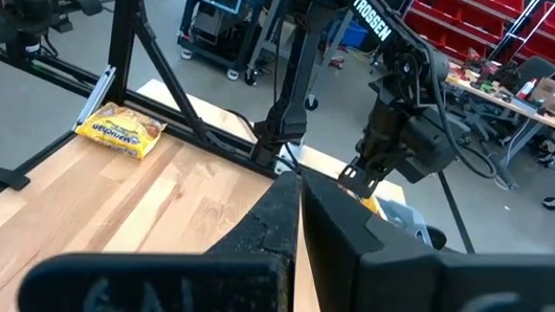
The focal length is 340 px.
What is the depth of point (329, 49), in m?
3.038
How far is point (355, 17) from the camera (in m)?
0.532
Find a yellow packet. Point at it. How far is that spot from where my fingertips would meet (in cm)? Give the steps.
Where the fingertips would meet: pixel (296, 183), depth ≈ 10.9 cm
Yellow packet: pixel (119, 128), depth ≈ 67.2 cm
Ahead = object depth − fingertip depth = 67.2 − 10.9 = 56.3 cm
Right of the fingertips ≈ -29.8 cm
Down from the fingertips ≈ -1.3 cm
Distance = √(ahead² + right² + down²) = √(56.3² + (-29.8)² + (-1.3)²) = 63.7 cm
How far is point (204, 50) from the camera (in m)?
2.887
